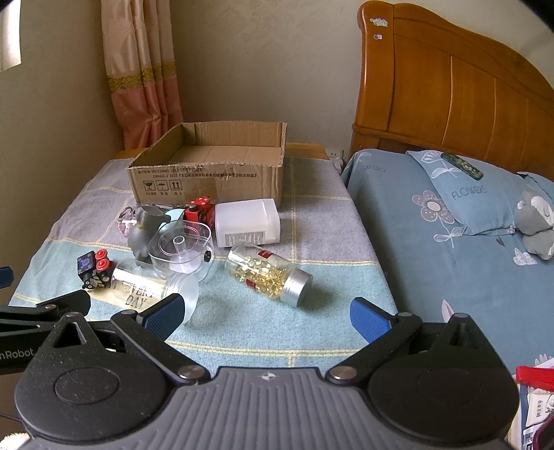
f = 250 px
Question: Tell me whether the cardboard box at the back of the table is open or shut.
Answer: The cardboard box is open at the top.

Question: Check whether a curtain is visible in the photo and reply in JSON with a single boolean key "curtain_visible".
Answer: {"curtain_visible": true}

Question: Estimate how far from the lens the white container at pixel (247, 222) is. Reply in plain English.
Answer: Looks like 32.7 cm.

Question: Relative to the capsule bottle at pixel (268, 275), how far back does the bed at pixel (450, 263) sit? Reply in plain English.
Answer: Looks like 19.8 cm.

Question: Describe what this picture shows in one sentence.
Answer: A black gripper reaches toward a cloth-covered table holding an open cardboard box and several small containers and other objects, with a wooden-headboard bed to the right and a curtain behind.

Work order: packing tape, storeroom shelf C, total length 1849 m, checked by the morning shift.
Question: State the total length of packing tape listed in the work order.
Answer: 1849 m

